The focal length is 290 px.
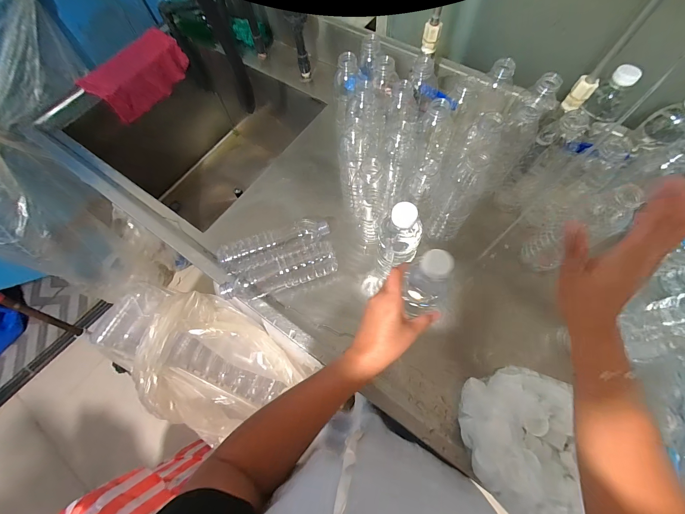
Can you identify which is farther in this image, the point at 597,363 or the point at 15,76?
the point at 15,76

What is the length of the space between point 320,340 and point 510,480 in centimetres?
32.0

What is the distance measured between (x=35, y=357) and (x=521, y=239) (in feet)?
6.593

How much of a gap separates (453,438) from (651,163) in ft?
1.555

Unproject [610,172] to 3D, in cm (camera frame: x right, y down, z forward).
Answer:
(36.0, -11.4, 39.2)

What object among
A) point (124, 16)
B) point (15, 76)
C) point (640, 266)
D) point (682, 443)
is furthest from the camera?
point (124, 16)

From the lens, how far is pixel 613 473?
10.51 inches

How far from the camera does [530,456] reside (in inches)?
15.25

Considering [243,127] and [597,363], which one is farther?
[243,127]

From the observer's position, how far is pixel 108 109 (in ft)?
2.588

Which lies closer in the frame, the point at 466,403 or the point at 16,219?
the point at 466,403

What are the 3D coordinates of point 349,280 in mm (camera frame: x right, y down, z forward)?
(14, 44, 549)

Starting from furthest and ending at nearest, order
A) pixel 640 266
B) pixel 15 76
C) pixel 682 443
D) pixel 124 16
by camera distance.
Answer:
pixel 124 16
pixel 15 76
pixel 682 443
pixel 640 266

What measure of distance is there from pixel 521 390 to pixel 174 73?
1.157 meters

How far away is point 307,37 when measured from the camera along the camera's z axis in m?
0.719

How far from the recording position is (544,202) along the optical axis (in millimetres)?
483

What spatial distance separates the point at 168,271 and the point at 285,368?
0.922 metres

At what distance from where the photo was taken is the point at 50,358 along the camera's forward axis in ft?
4.562

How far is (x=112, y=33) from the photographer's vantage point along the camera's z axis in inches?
35.63

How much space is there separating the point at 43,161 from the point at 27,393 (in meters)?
1.216

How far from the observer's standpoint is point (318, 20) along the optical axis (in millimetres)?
686

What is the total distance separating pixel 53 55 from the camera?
0.840 meters

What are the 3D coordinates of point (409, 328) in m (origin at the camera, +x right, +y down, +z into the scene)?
(0.084, 0.090, 0.363)
